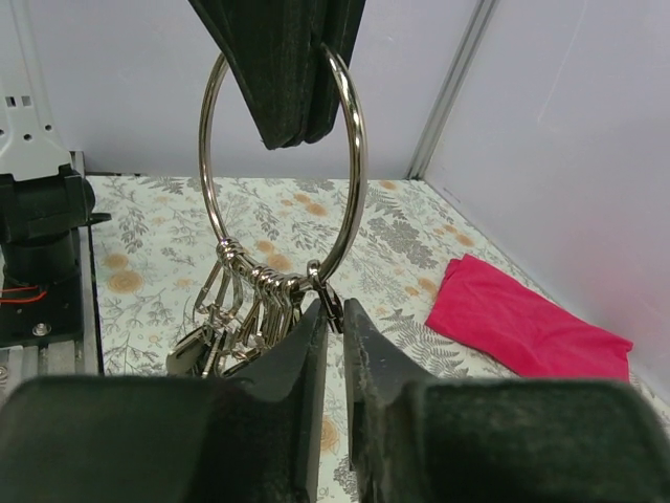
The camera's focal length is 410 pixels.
<question>From where this photo was taken, how far away is the surface at <335, 478>?</question>
<answer>Maybe 38.1 centimeters.</answer>
<question>am i right that the magenta cloth is further from camera than the surface at <537, 244>
Answer yes or no. Don't guess: give "unknown" if it isn't shown.</question>
<answer>No</answer>
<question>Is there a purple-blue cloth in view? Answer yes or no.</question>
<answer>No</answer>
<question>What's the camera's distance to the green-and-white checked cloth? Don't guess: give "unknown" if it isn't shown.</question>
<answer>unknown</answer>
<question>Camera-to-surface at <399, 43> range?</question>
<answer>It's roughly 81.0 centimeters from the lens.</answer>
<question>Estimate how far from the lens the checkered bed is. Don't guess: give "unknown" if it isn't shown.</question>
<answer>unknown</answer>
